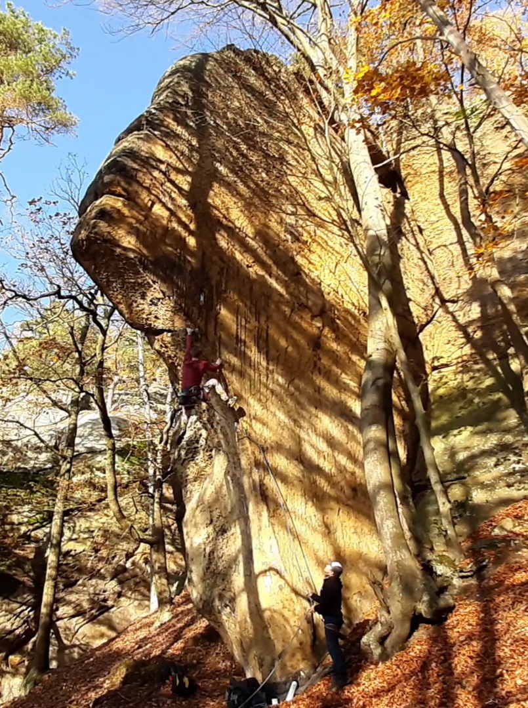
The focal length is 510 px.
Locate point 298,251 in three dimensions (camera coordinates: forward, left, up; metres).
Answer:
(8.77, -0.59, 1.76)

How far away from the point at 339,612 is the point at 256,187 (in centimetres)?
707

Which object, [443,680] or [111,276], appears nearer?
[443,680]

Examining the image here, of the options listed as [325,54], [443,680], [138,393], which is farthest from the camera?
[138,393]

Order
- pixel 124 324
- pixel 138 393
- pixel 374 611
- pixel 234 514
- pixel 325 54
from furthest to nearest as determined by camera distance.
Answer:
1. pixel 138 393
2. pixel 124 324
3. pixel 325 54
4. pixel 234 514
5. pixel 374 611

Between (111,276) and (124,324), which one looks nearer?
(111,276)

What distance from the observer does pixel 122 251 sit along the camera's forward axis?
8102 mm

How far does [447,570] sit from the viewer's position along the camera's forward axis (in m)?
5.82

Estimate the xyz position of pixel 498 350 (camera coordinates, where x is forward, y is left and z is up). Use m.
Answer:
(8.47, -3.88, 0.06)

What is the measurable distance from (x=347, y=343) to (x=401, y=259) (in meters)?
3.10

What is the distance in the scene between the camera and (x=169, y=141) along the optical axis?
30.7 feet

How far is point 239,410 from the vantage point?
25.3 feet

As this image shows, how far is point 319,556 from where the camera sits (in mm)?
6828

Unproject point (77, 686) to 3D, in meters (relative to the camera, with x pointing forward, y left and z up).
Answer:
(9.97, 3.63, -6.47)

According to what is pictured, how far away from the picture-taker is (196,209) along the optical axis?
8.86 meters

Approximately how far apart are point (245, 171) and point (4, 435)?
43.9 feet

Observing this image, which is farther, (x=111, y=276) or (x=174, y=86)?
(x=174, y=86)

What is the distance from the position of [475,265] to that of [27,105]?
13365mm

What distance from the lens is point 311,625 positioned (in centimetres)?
637

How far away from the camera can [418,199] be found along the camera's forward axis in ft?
37.5

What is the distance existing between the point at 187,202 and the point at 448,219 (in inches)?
221

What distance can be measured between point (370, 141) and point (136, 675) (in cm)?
1125

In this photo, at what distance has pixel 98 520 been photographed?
15.5 m
